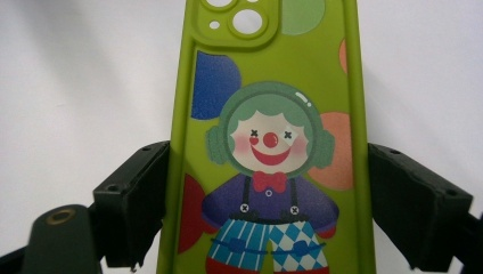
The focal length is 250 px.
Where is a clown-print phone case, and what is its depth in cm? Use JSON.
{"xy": [269, 199], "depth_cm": 8.0}
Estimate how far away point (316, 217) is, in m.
0.079
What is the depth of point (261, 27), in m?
0.091
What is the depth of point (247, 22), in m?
0.093
